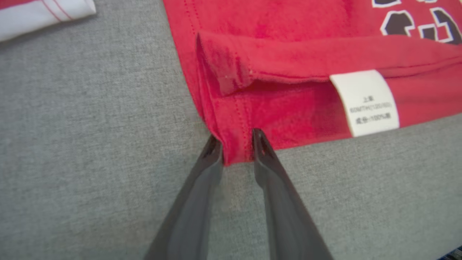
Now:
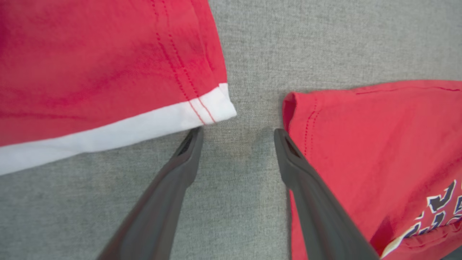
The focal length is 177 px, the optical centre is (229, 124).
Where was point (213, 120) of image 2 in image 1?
[60, 6]
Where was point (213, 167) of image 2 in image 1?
[81, 69]
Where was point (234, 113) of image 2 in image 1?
[84, 0]
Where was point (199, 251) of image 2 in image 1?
[73, 181]
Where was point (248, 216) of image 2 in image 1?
[133, 130]
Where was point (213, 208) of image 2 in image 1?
[85, 118]
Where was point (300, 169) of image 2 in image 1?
on the gripper
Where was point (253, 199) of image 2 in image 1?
[136, 107]
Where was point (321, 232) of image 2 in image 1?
on the gripper
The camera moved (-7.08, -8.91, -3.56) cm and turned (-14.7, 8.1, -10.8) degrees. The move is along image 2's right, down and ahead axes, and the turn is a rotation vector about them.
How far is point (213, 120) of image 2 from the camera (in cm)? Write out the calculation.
Match in image 1: (60, 6)
Lens distortion: too large to triangulate
Depth ≈ 8.6 cm
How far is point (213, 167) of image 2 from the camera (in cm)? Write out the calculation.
Match in image 1: (81, 69)
Lens distortion: too large to triangulate
Depth ≈ 10.2 cm
